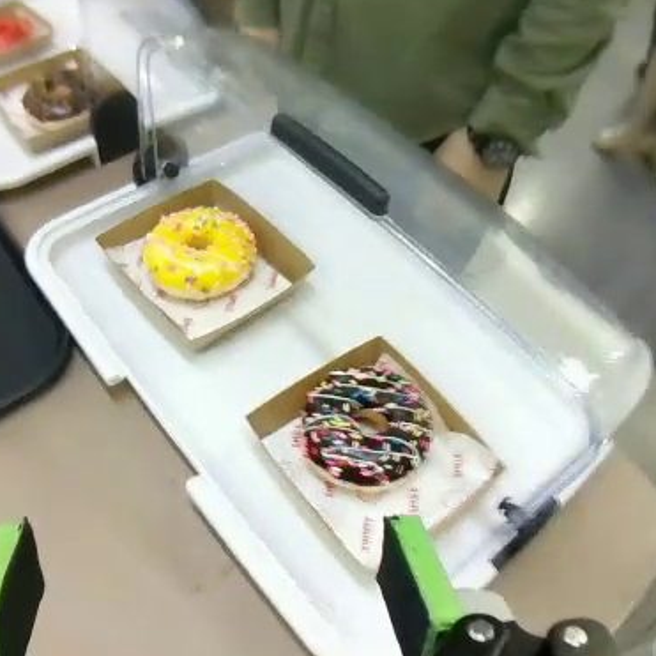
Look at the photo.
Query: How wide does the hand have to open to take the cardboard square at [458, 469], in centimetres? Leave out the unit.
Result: 11.7
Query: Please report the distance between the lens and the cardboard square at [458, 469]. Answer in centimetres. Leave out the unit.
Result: 39.9
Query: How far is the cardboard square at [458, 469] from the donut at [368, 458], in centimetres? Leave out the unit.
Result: 6.1
